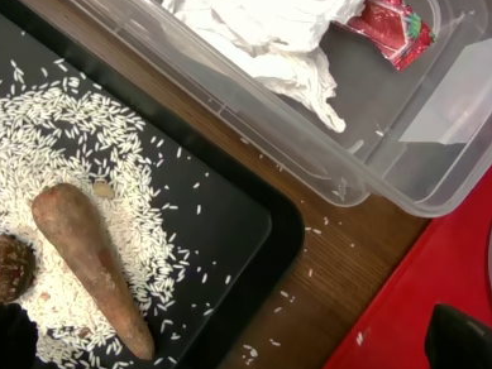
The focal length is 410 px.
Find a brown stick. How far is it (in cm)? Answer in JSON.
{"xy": [66, 212], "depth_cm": 23.2}
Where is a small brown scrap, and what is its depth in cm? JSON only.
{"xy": [9, 276], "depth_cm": 23.9}
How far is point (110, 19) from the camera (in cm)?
26.1
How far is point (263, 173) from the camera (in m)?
0.283
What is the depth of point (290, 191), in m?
0.287
